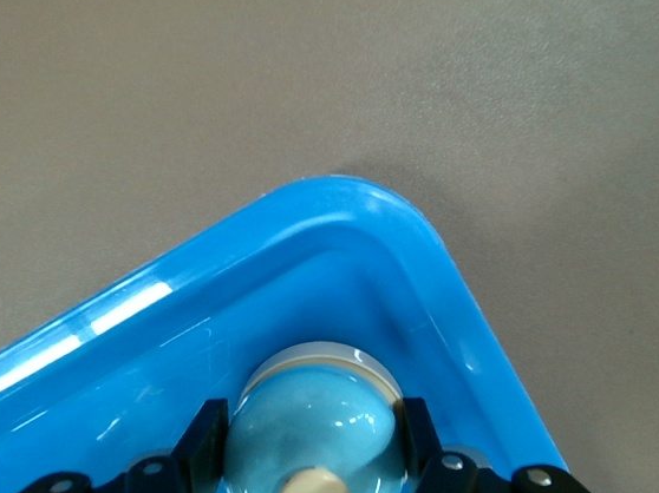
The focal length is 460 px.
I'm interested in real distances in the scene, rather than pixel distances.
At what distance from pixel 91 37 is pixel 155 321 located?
105 millimetres

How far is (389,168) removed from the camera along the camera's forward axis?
16.2cm

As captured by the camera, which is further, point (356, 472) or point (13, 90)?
point (13, 90)

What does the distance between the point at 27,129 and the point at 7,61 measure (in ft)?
0.081

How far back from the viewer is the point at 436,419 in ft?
0.534

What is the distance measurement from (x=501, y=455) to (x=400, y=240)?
0.075m

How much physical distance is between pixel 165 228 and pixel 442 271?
0.100 m

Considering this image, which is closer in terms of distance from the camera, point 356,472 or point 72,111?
point 356,472

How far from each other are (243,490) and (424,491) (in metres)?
0.055

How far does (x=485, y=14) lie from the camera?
0.158 meters

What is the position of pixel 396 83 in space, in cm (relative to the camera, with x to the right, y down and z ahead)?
(2.4, -5.8, 16.1)

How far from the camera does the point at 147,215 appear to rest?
0.168 meters

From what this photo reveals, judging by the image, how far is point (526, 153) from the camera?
16.0 cm

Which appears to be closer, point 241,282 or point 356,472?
point 356,472

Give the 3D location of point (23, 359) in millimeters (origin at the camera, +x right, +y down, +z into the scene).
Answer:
(-92, 34, 138)

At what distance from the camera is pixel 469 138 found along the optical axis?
6.31 inches

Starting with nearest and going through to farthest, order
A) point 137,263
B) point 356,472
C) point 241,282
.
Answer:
1. point 356,472
2. point 241,282
3. point 137,263

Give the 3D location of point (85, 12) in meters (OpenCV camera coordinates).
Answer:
(-0.087, -0.084, 0.165)

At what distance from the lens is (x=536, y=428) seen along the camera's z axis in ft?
0.433

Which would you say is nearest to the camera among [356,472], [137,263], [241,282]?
[356,472]

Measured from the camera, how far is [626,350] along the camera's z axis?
0.162 metres

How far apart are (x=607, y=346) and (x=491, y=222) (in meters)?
0.063

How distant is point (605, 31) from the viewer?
0.156m
